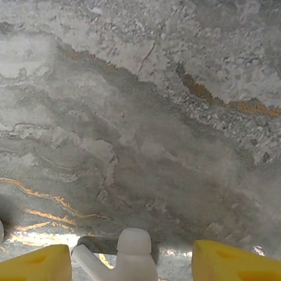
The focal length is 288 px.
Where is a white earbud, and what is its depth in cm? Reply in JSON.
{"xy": [135, 271], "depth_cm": 10.3}
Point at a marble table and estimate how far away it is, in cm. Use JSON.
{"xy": [186, 81], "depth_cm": 9.5}
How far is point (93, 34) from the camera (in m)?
0.10
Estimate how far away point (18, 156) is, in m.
0.11
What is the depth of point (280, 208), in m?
0.10
